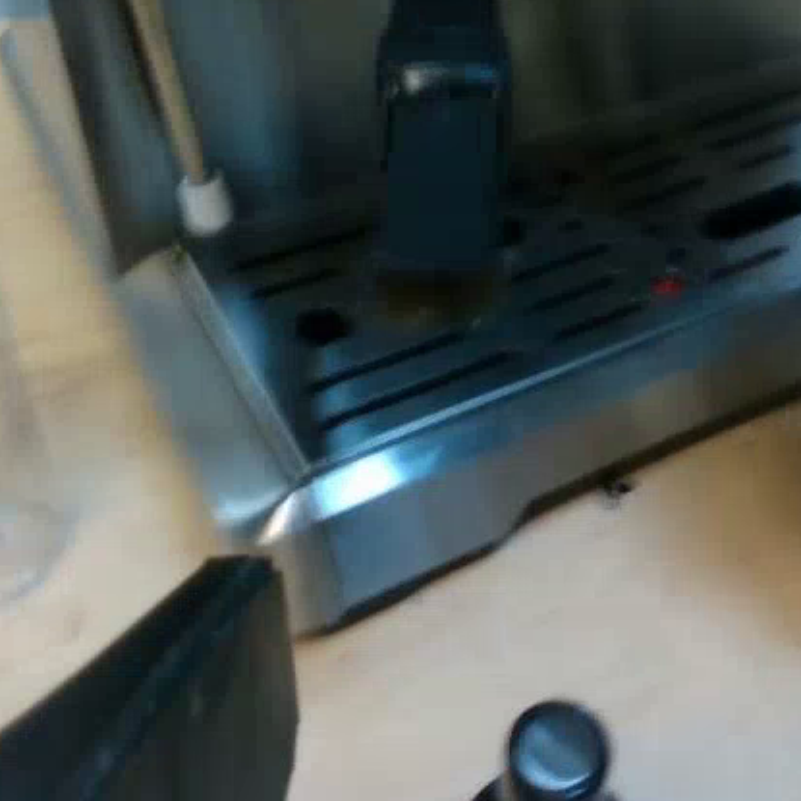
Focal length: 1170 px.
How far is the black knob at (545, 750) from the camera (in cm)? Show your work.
Physical size ≈ 2.2 cm
Edge pixels: (508, 750), (608, 750)
Size in pixels = 608 - 508 = 100 px
Depth = focal length × physical size / size in pixels = 1170 × 2.2 / 100 = 25.7 cm
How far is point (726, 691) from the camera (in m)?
0.35
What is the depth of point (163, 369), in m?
0.36
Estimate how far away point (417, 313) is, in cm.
19.3
